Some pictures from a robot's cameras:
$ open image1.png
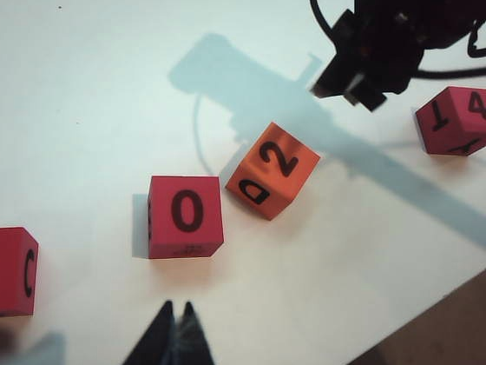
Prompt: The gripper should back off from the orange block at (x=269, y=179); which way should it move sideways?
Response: Left

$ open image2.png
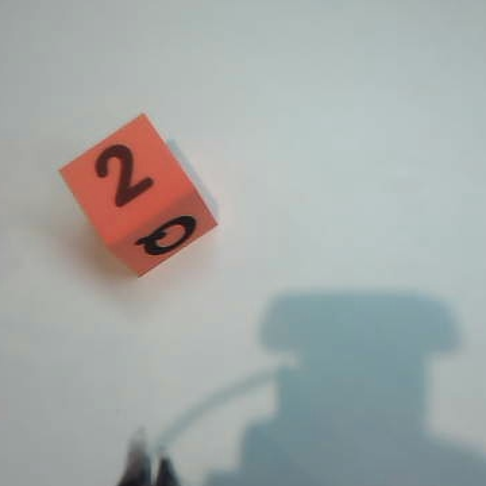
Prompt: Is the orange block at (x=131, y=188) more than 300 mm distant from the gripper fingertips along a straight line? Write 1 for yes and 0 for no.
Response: 0

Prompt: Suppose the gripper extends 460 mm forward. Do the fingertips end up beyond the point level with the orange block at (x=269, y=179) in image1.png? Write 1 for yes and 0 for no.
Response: 1

